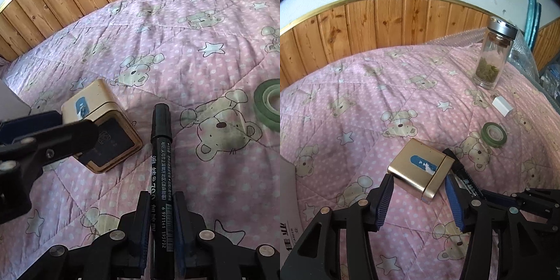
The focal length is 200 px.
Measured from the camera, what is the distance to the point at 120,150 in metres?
0.15

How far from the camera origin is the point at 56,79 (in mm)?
310

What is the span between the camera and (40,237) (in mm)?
156

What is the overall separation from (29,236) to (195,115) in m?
0.20

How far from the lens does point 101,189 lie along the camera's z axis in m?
0.15

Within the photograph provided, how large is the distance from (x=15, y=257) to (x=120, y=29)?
373 millimetres

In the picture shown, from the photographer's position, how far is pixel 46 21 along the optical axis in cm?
51.1

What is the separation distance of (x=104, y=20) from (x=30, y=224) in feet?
1.36

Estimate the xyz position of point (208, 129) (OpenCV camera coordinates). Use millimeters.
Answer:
(51, -8, 139)

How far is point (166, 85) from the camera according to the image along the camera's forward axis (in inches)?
7.21

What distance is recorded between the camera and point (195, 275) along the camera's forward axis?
0.06 metres

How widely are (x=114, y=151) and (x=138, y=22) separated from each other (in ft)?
0.86

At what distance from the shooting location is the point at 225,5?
0.754ft

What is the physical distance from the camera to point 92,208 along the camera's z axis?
5.84 inches

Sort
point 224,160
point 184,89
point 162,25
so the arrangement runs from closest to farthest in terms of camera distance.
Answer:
point 224,160 → point 184,89 → point 162,25

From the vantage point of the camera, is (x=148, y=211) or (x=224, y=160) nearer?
(x=148, y=211)

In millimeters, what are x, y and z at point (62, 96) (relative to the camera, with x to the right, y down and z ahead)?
(-113, -63, 264)

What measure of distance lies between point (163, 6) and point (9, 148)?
0.35 m

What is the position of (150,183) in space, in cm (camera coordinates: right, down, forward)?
(0.8, 3.0, 13.6)

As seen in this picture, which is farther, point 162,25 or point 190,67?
point 162,25

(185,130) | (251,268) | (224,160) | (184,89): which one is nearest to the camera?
(251,268)

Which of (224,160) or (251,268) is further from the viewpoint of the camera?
(224,160)

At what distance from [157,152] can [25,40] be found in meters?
0.74
